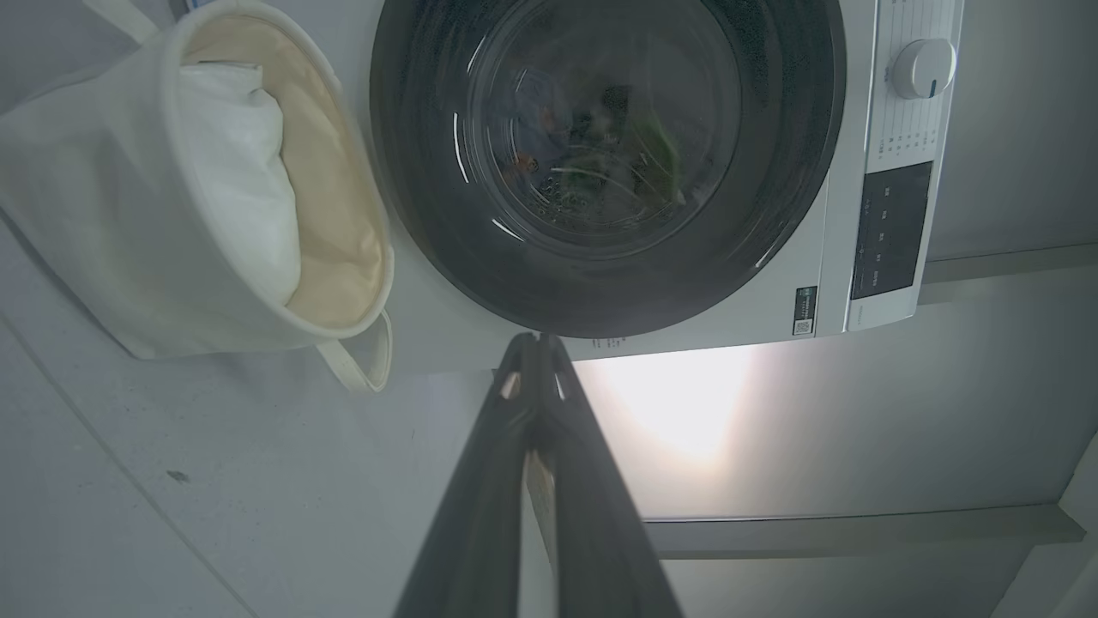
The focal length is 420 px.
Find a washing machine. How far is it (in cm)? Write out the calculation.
Location: (657, 160)
Edges: (381, 186), (937, 186)
Span in the image = 937 − 381 = 556 px
Actual span ≈ 62.2 cm
Depth = focal length × actual span ÷ span in the image = 420 × 62.2 ÷ 556 = 47.0 cm
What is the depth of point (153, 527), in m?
0.410
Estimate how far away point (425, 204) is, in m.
0.492
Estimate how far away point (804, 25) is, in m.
0.366
